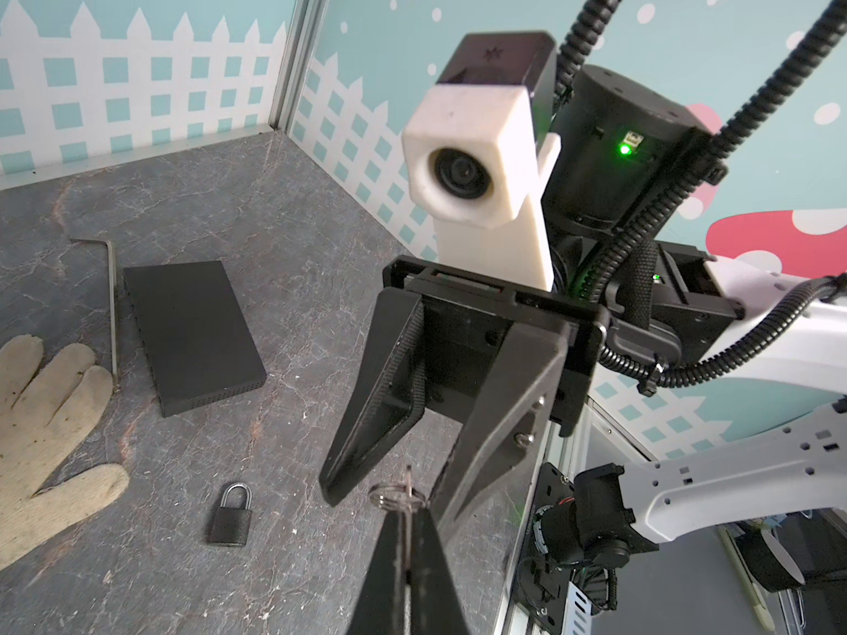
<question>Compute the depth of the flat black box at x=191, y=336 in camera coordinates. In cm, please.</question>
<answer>39.4 cm, roughly.</answer>
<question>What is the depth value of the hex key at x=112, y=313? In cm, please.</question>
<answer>Roughly 38.7 cm from the viewpoint.</answer>
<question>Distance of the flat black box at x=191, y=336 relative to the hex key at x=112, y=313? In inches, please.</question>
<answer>About 3.3 in, straight-line.</answer>
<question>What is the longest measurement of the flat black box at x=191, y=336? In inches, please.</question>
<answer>6.3 in end to end.</answer>
